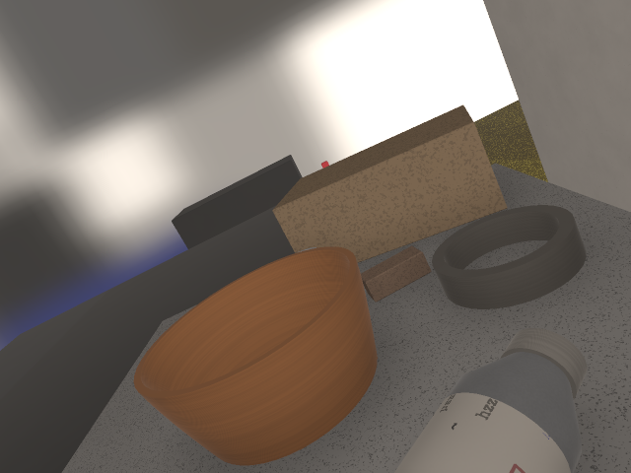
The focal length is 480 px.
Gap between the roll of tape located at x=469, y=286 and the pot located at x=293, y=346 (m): 0.052
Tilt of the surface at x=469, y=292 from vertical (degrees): 0
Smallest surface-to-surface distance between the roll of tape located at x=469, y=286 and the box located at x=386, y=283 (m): 0.019
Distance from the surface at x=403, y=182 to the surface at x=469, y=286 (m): 0.158
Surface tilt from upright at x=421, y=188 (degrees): 0
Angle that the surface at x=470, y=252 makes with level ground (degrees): 90
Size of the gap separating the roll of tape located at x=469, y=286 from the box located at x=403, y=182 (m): 0.063
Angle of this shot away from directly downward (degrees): 75
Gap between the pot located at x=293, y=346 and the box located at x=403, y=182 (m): 0.101
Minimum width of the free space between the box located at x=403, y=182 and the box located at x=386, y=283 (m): 0.054
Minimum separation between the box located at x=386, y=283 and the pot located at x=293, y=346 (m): 0.030
